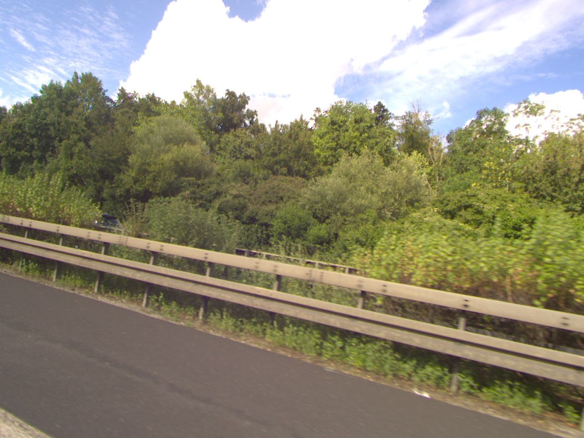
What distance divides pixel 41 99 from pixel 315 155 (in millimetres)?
27805

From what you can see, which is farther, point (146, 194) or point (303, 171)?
point (303, 171)

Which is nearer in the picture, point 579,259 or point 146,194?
point 579,259

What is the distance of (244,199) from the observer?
30.3 meters

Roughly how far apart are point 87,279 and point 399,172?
24993 millimetres

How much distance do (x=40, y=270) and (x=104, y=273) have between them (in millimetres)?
2394

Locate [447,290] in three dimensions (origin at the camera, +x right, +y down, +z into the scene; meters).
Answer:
(2.02, 0.90, 5.89)

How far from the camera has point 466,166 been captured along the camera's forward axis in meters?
39.7

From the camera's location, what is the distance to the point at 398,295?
5910 mm

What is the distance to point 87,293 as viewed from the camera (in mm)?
7991

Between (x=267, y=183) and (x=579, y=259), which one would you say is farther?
(x=267, y=183)

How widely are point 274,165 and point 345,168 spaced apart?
8.54m

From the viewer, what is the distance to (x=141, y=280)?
742cm

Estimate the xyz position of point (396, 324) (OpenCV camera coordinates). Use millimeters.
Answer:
(1323, 1313, 5669)

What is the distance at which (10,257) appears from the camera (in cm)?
1021

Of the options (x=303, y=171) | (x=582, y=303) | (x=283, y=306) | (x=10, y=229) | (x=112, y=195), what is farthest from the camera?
(x=303, y=171)

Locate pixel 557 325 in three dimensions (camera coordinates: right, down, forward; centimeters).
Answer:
(299, 117, 523)

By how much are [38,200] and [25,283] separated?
2.74 meters

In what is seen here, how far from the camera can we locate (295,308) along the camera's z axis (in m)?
6.25

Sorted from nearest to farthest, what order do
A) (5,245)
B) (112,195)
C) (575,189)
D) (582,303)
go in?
(582,303) < (5,245) < (575,189) < (112,195)

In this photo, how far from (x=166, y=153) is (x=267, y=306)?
2804cm

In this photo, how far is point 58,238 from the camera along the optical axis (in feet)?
31.3

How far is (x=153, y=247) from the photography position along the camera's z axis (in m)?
7.71
